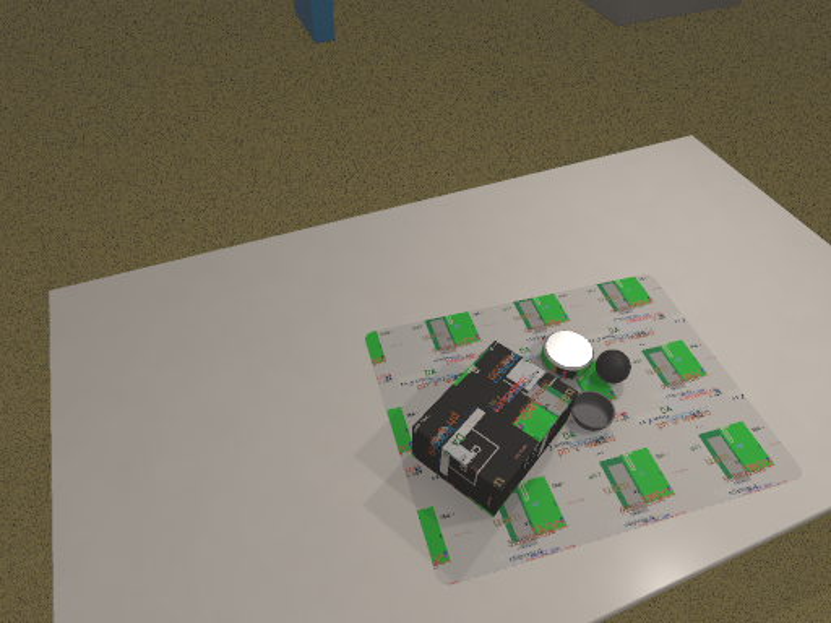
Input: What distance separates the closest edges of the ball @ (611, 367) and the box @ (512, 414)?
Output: 9.6 cm
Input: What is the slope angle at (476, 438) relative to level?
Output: 0 deg
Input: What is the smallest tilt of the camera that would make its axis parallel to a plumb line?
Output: 41 deg
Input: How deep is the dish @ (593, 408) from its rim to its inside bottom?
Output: 1.8 cm
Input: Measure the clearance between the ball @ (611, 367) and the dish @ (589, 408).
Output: 3.0 cm
